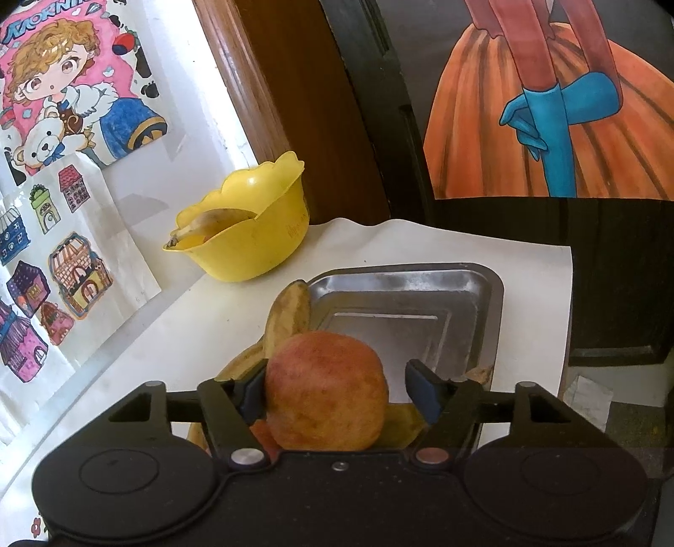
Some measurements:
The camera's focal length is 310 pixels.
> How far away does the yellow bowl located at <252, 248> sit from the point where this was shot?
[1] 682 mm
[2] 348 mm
2
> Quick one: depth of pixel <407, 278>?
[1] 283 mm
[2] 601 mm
1
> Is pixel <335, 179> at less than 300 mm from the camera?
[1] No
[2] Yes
1
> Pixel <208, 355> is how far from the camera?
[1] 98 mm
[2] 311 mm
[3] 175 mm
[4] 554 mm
2
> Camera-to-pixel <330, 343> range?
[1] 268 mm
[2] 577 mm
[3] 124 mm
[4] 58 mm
3
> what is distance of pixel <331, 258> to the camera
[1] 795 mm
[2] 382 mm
2
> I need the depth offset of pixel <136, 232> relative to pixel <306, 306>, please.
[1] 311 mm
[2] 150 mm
2
